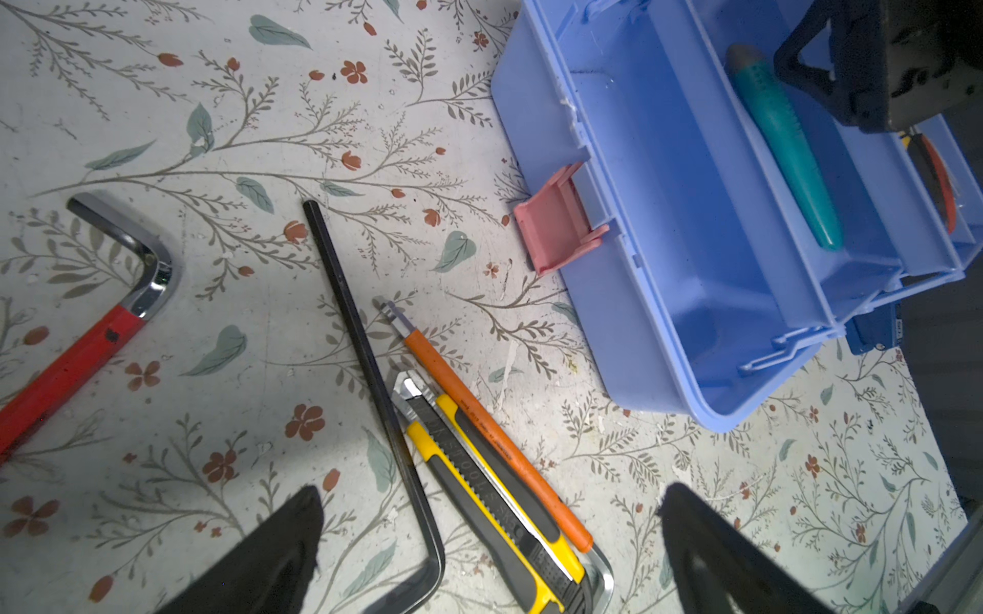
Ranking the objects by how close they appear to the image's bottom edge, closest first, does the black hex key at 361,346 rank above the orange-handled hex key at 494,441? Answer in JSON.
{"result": "no"}
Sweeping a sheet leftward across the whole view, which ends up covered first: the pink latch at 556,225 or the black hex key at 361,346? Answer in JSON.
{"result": "the pink latch"}
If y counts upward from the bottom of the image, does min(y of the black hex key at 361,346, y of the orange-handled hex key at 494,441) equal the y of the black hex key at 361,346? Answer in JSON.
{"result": "no"}
